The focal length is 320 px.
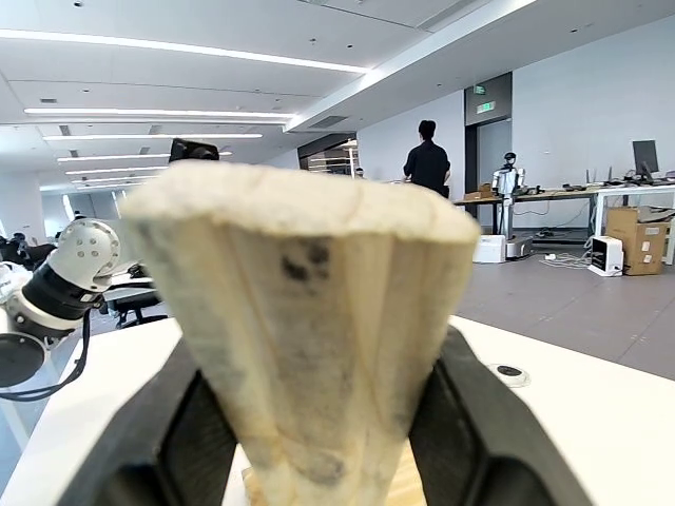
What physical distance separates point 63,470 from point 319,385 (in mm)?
432

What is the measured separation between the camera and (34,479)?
0.324m

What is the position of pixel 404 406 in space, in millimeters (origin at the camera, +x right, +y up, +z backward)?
(15, -26, -67)

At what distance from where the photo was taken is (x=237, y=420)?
0.068 meters

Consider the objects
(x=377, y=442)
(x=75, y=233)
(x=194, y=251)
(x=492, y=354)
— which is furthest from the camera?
(x=492, y=354)

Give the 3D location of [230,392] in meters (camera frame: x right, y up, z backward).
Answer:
(-0.020, -0.022, -0.064)

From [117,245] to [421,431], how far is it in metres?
0.351

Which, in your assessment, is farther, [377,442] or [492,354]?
[492,354]

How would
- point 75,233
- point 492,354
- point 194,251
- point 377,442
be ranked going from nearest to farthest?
point 194,251 < point 377,442 < point 75,233 < point 492,354

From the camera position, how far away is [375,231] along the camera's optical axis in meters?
0.051

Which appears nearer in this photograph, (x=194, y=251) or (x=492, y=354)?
(x=194, y=251)

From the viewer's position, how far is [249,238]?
0.051 metres

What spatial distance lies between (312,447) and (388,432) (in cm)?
1.7

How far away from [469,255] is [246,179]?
1.60 inches

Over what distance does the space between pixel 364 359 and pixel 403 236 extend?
0.95 inches

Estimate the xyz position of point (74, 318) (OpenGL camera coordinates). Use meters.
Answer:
(-0.270, -0.040, -0.336)

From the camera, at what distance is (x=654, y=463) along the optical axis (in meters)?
0.271

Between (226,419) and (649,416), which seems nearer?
(226,419)

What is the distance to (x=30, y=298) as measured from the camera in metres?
0.313

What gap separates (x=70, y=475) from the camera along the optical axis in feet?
1.064

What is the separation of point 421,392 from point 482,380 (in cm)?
1.2

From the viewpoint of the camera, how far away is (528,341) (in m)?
0.490

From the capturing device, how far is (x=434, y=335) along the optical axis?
5.9 cm
